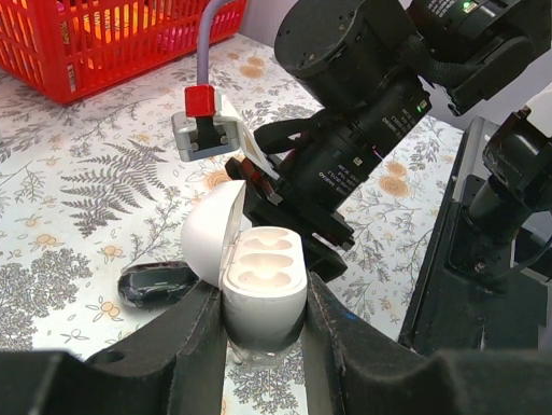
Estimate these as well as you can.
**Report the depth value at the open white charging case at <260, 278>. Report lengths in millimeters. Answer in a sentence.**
I'd estimate 117 mm.

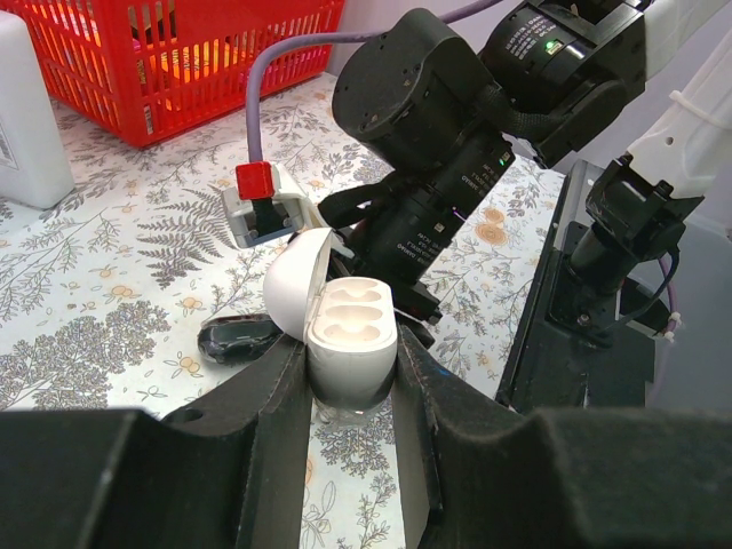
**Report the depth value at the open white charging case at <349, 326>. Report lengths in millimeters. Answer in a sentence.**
I'd estimate 119 mm.

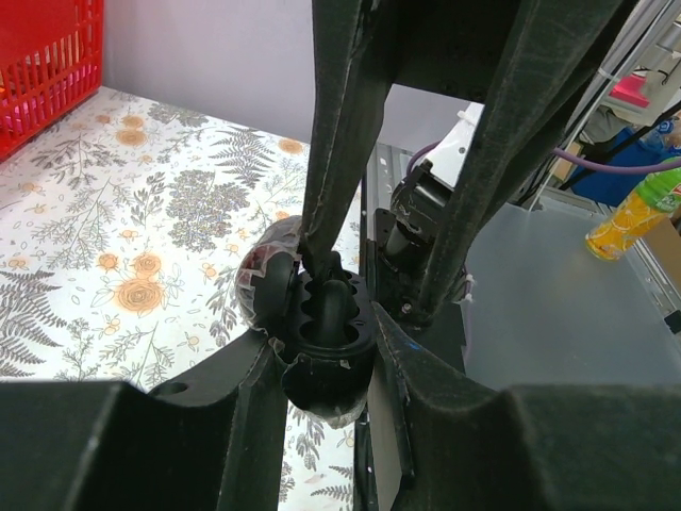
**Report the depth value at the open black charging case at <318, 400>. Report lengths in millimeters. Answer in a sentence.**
I'd estimate 99 mm.

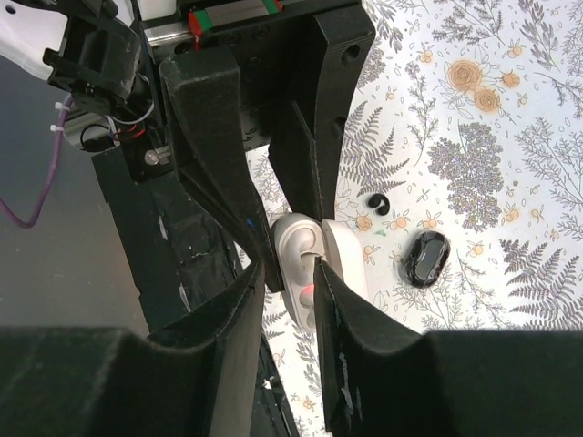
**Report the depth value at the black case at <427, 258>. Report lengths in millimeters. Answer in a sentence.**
I'd estimate 395 mm.

